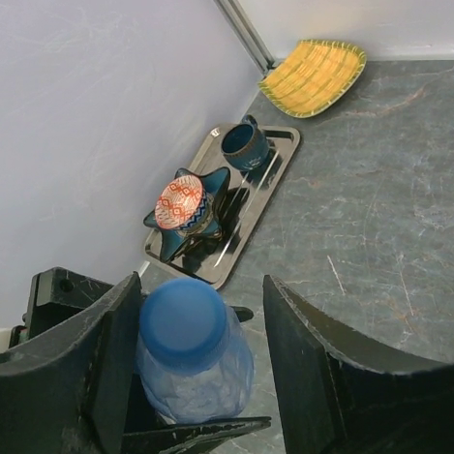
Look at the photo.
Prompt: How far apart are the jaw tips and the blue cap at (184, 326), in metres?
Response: 0.018 m.

